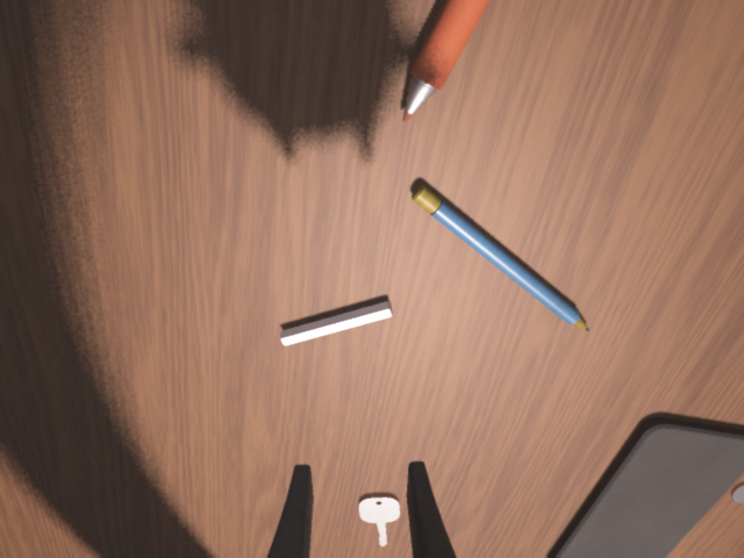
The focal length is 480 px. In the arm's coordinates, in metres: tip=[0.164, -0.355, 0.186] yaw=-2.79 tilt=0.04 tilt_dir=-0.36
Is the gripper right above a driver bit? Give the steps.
Driver bit: at (336, 323)
Spot straight below the gripper: (364, 267)
Gap right in the image ≈ -0.014 m
Gap up in the image ≈ -0.027 m
Image right, in the arm's axes = (cos(yaw), sin(yaw)) = (cos(-2.79), sin(-2.79)) = (-0.939, -0.344)
Image up, in the arm's axes = (-sin(yaw), cos(yaw)) = (0.344, -0.939)
Move = gap right × image right + gap up × image up = -0.014 × (-0.939, -0.344) + (-0.027) × (0.344, -0.939) = (0.004, 0.030) m
New position = tip + move = (0.164, -0.355) + (0.004, 0.030) = (0.168, -0.325) m
Distance to move = √(0.004² + 0.030²) = 0.030 m
Lined up (within 0.02 m)? 0.030 ≥ 0.02, so no
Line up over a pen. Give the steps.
Pen: at (495, 256)
Spot straight below the gripper: (364, 267)
Gap right in the image ≈ 0.059 m
Gap up in the image ≈ 0.010 m
Image right, in the arm's axes = (cos(yaw), sin(yaw)) = (cos(-2.79), sin(-2.79)) = (-0.939, -0.344)
Image up, in the arm's axes = (-sin(yaw), cos(yaw)) = (0.344, -0.939)
Move = gap right × image right + gap up × image up = 0.059 × (-0.939, -0.344) + 0.010 × (0.344, -0.939) = (-0.052, -0.030) m
New position = tip + move = (0.164, -0.355) + (-0.052, -0.030) = (0.112, -0.385) m
Distance to move = √((-0.052)² + (-0.030)²) = 0.060 m
Lined up before moving (within 0.02 m)? 0.060 ≥ 0.02, so no
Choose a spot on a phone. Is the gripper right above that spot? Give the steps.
Phone: at (656, 491)
Spot straight below the gripper: (364, 267)
Gap right in the image ≈ 0.181 m
Gap up in the image ≈ -0.155 m
Image right, in the arm's axes = (cos(yaw), sin(yaw)) = (cos(-2.79), sin(-2.79)) = (-0.939, -0.344)
Image up, in the arm's axes = (-sin(yaw), cos(yaw)) = (0.344, -0.939)
Move = gap right × image right + gap up × image up = 0.181 × (-0.939, -0.344) + (-0.155) × (0.344, -0.939) = (-0.223, 0.083) m
New position = tip + move = (0.164, -0.355) + (-0.223, 0.083) = (-0.059, -0.272) m
Distance to move = √((-0.223)² + 0.083²) = 0.238 m
Lined up (within 0.02 m)? 0.238 ≥ 0.02, so no
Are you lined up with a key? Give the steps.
Key: at (379, 512)
Spot straight below the gripper: (364, 267)
Gap right in the image ≈ 0.008 m
Gap up in the image ≈ -0.183 m
Image right, in the arm's axes = (cos(yaw), sin(yaw)) = (cos(-2.79), sin(-2.79)) = (-0.939, -0.344)
Image up, in the arm's axes = (-sin(yaw), cos(yaw)) = (0.344, -0.939)
Move = gap right × image right + gap up × image up = 0.008 × (-0.939, -0.344) + (-0.183) × (0.344, -0.939) = (-0.070, 0.169) m
New position = tip + move = (0.164, -0.355) + (-0.070, 0.169) = (0.094, -0.186) m
Distance to move = √((-0.070)² + 0.169²) = 0.183 m
Lined up (within 0.02 m)? 0.183 ≥ 0.02, so no
